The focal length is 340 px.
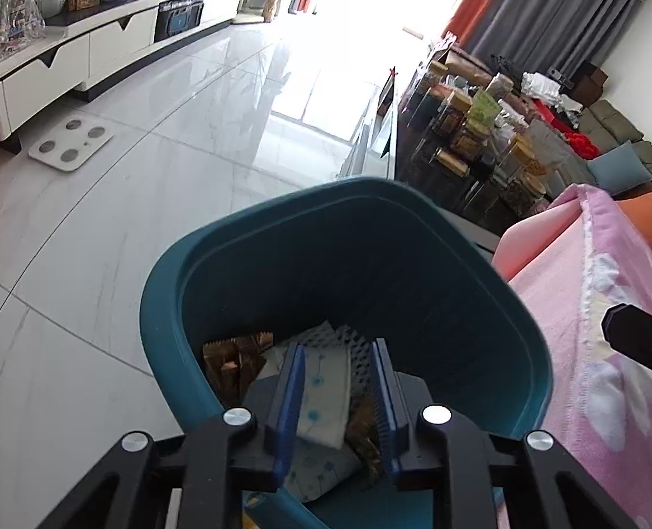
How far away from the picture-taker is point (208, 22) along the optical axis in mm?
1707

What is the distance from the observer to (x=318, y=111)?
1.623 m

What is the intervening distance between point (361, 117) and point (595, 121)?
2019mm

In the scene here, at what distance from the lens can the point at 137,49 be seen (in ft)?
4.014

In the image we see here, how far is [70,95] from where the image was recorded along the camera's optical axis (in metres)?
1.050

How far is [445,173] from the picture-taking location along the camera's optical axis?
822mm

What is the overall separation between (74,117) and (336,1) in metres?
3.107

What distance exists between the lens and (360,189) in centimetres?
21.1

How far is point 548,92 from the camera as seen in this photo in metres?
2.098

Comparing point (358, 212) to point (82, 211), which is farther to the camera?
point (82, 211)

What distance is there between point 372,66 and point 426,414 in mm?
2829

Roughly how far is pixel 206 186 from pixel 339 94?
1171mm

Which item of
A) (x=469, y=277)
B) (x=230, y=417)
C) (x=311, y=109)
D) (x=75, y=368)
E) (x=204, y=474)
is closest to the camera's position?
(x=204, y=474)

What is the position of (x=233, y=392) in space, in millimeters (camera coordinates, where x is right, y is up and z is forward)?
(-69, -95, 239)

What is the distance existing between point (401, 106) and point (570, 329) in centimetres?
100.8

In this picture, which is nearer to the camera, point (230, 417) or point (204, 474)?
point (204, 474)

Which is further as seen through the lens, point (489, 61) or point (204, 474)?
point (489, 61)

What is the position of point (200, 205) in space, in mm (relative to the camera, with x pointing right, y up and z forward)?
(-385, 180, 999)

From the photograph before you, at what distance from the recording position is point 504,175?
0.842 m

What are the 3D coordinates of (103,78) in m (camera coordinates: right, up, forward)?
(-0.984, 0.809, 1.104)

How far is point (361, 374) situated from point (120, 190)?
3.228ft

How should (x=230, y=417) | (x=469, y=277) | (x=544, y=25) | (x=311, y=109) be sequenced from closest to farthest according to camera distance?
(x=230, y=417) < (x=469, y=277) < (x=311, y=109) < (x=544, y=25)

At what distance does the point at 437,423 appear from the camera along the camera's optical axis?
0.235 feet
